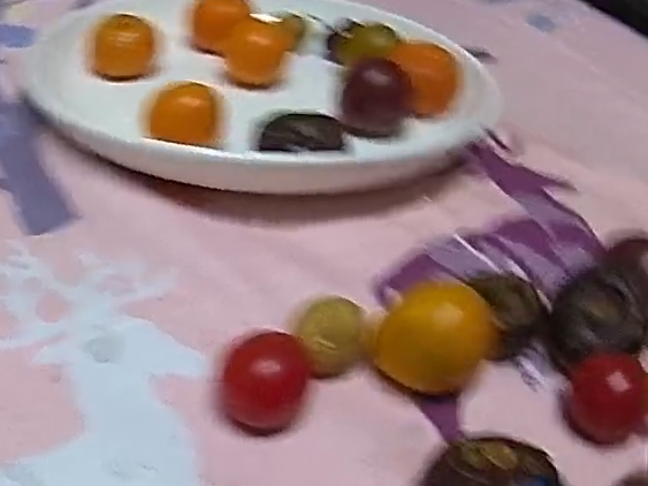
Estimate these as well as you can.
Query: Cutting the photo along a vertical line between the large orange fruit at (432, 336) and the red tomato at (265, 379), which half, left or right, would the red tomato at (265, 379) end up in?
Result: left
Query: To turn away from the large orange fruit at (432, 336), should the wrist camera pan right or left?
Result: left
